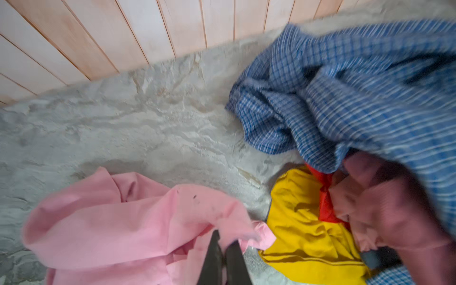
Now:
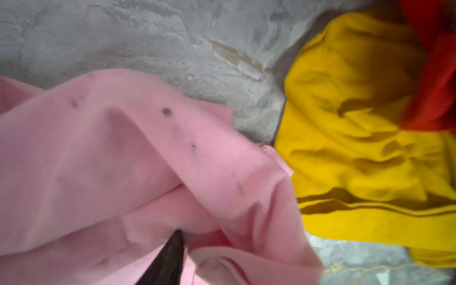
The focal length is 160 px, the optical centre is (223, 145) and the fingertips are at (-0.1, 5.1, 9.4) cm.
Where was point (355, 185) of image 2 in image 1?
[306, 247]
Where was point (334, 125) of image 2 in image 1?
[293, 215]
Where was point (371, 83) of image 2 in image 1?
[309, 196]
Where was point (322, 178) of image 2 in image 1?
[291, 243]
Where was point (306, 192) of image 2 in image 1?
[283, 250]
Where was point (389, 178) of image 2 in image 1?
[320, 244]
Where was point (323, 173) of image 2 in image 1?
[291, 240]
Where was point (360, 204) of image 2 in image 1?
[309, 258]
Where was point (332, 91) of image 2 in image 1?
[292, 198]
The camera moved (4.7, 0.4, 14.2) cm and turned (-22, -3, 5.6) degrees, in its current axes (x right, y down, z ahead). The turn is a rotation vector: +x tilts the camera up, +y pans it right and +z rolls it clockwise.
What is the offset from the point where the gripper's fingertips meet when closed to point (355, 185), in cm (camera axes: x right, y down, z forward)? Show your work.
Match in image 1: (306, 247)
Lens distortion: small
Corrected for the turn = (306, 247) rotated by (22, 3, -5.6) degrees = (310, 169)
Disparity in x = 310 − 355 = -45 px
Pixels from centre = 310 − 223 = 87 px
Depth = (focal length × move right − pixels from centre × move ahead) / disparity = (160 × 4.7 − 87 × 14.2) / (-45) = (752 − 1235.4) / (-45) = -483.4 / (-45) = 10.7 cm
Right of the camera ≈ 8.8 cm
Down from the camera ≈ 2.5 cm
Offset = (right, down, depth) − fingertips = (8.8, 2.5, 10.7) − (-0.1, 5.1, 9.4) = (8.9, -2.6, 1.3) cm
Between the fingers? no
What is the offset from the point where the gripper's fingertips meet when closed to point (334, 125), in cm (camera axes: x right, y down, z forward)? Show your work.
Match in image 1: (293, 215)
Lens distortion: small
Corrected for the turn = (293, 215) rotated by (22, 3, -5.6) degrees = (301, 143)
Disparity in x = 301 − 334 = -33 px
Pixels from centre = 301 − 223 = 78 px
Depth = (focal length × move right − pixels from centre × move ahead) / disparity = (160 × 4.7 − 78 × 14.2) / (-33) = (752 − 1107.6) / (-33) = -355.6 / (-33) = 10.8 cm
Right of the camera = (x − centre x) × depth / focal length = (334 − 223) × 10.8 / 160 = 7.5 cm
Down from the camera = (y − centre y) × depth / focal length = (125 − 145) × 10.8 / 160 = -1.4 cm
Offset = (right, down, depth) − fingertips = (7.5, -1.4, 10.8) − (-0.1, 5.1, 9.4) = (7.6, -6.5, 1.4) cm
Between the fingers? no
